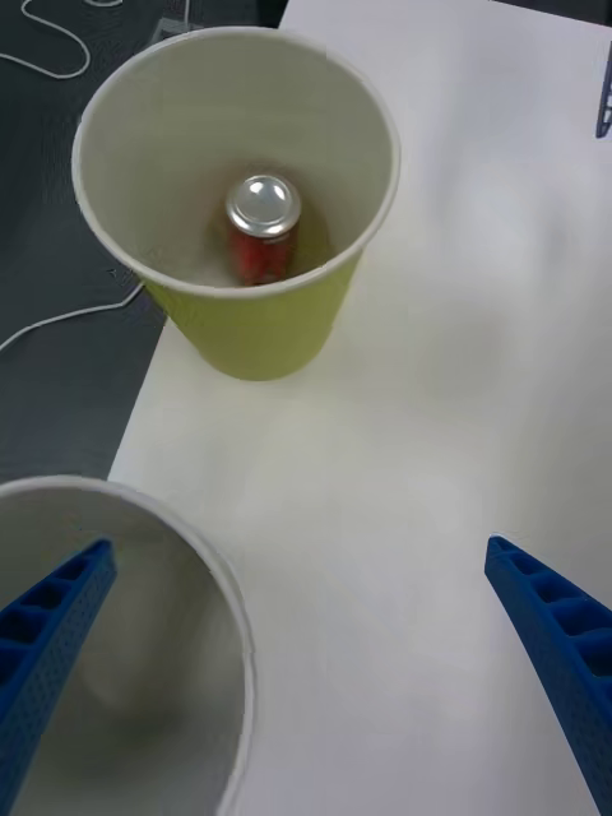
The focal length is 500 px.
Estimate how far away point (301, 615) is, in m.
0.465
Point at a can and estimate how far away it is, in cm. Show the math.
Position in the image: (264, 219)
Edges: (230, 233), (297, 224)
Span in the image = √((297 − 230)² + (233 − 224)²) = 68 px
True span ≈ 6.0 cm
Distance = focal length × true span / span in the image = 500 × 6.0 / 68 = 44.1 cm
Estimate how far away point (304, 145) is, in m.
0.417
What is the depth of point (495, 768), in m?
0.434
